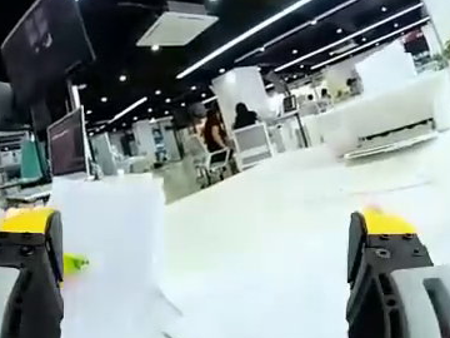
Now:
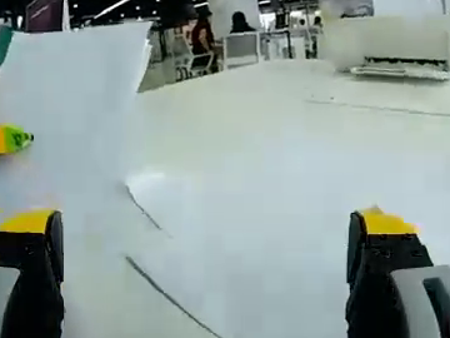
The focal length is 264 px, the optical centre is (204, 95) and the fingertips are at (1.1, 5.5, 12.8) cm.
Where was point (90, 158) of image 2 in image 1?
[133, 273]
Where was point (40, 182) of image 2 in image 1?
[95, 297]
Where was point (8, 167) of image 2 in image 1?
[69, 282]
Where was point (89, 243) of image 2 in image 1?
[133, 337]
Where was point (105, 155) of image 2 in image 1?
[144, 271]
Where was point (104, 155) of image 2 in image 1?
[143, 271]
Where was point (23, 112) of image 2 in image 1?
[75, 241]
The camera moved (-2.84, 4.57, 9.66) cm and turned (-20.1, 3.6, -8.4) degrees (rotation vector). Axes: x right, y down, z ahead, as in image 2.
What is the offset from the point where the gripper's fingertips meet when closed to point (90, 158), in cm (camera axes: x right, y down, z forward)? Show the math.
Match in image 1: (133, 273)
Lens distortion: too large to triangulate
Depth by eye ≈ 20.5 cm
Right of the camera ≈ -9.7 cm
Down from the camera ≈ 5.3 cm
From the fingertips = (right, down, depth) - fingertips = (-9.7, 5.3, 20.5) - (1.1, 5.5, 12.8) = (-10.8, -0.2, 7.7) cm
Between the fingers? no
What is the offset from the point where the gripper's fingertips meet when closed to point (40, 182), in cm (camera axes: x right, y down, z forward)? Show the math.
Match in image 1: (95, 297)
Lens distortion: too large to triangulate
Depth by eye ≈ 19.3 cm
Right of the camera ≈ -14.6 cm
Down from the camera ≈ 7.7 cm
From the fingertips = (right, down, depth) - fingertips = (-14.6, 7.7, 19.3) - (1.1, 5.5, 12.8) = (-15.7, 2.2, 6.5) cm
Between the fingers? no
